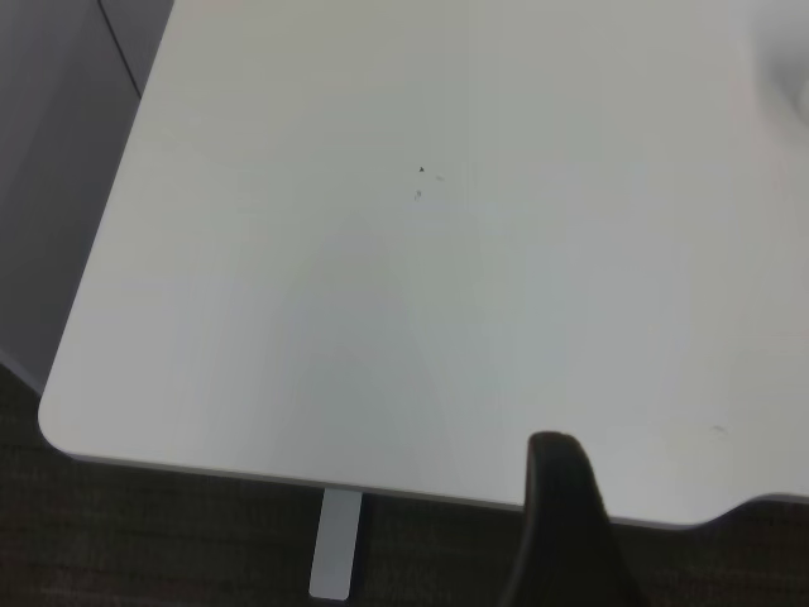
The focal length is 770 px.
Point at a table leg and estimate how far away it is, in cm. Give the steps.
Position in the image: (333, 563)
Opposite edges: (316, 542), (354, 547)
Span in the image = sqrt((354 - 316)^2 + (547 - 542)^2) = 38 px
Actual span: about 6.7 cm
Distance = focal length * actual span / span in the image = 770 * 6.7 / 38 = 135.8 cm
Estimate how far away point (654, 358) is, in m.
0.508
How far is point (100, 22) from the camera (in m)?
1.100
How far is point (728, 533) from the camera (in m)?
1.379
